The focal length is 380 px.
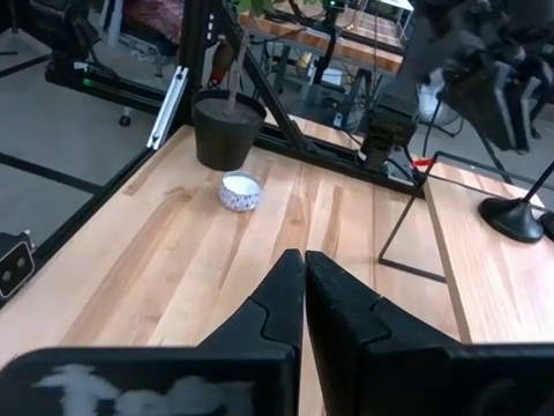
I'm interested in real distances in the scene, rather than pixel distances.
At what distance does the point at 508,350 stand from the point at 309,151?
67.1 cm

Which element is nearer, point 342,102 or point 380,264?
point 380,264

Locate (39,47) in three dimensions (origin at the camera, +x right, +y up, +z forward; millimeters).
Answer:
(-1743, 1175, 2735)

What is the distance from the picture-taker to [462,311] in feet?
0.96

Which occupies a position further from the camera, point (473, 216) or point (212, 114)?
point (212, 114)

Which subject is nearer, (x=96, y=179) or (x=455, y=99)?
(x=455, y=99)

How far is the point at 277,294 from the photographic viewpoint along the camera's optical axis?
77 mm

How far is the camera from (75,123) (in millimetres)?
2121

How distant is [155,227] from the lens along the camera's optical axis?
1.590 ft

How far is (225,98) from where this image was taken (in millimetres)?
625

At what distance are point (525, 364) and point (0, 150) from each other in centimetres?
222.7

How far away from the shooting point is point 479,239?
0.38 m

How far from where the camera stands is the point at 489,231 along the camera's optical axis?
0.39 metres

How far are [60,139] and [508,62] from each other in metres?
2.13

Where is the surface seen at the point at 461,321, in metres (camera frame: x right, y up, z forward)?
(0.142, -0.087, 0.290)

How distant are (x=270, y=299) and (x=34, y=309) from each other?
37.7cm

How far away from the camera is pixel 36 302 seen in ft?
1.20

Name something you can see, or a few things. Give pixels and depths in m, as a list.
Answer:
- raised shelf (531, 302): 0.319 m
- whitish cup (239, 192): 0.530 m
- black plant pot (225, 130): 0.559 m
- wooden table (140, 277): 0.418 m
